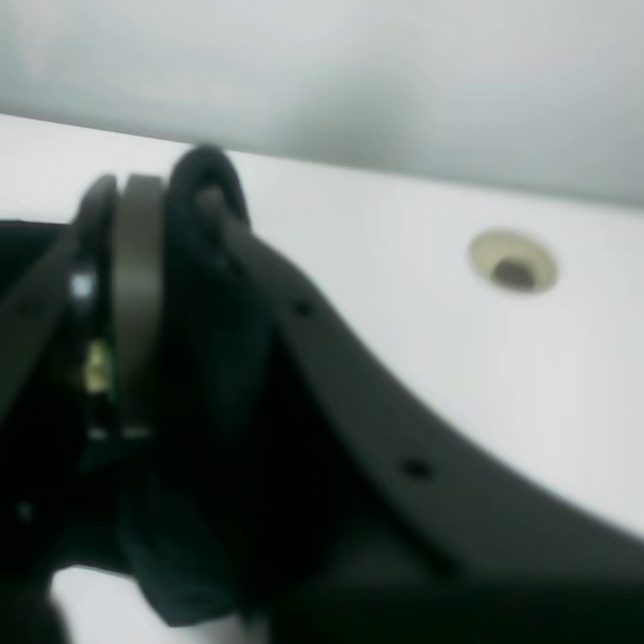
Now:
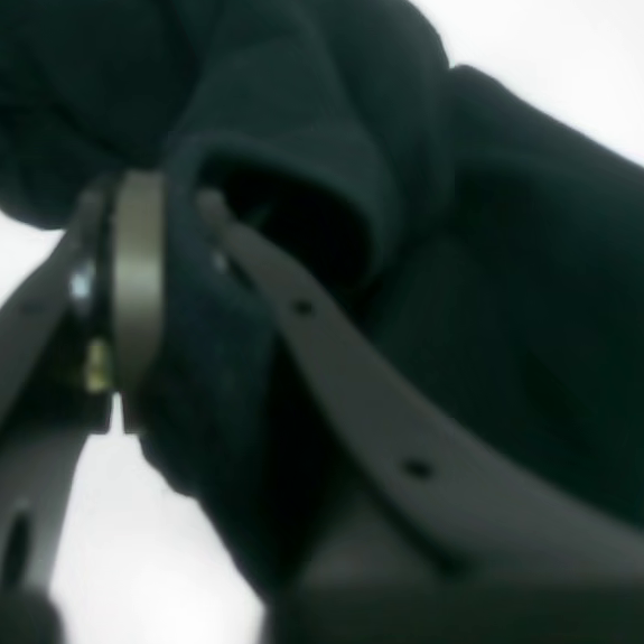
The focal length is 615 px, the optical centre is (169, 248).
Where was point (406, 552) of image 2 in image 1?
on the gripper
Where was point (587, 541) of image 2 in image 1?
on the gripper
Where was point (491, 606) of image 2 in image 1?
on the gripper
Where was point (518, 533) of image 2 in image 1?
on the gripper
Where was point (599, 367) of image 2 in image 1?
out of view
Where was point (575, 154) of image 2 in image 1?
out of view
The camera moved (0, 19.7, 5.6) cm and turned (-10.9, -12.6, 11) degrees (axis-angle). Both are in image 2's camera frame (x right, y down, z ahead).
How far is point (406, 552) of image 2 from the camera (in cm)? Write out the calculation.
Same point in image 1: it moves with the camera, so can't triangulate
Depth by eye ≈ 5.5 cm
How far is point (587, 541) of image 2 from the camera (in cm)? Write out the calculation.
Same point in image 1: it moves with the camera, so can't triangulate
Depth by eye ≈ 5.2 cm
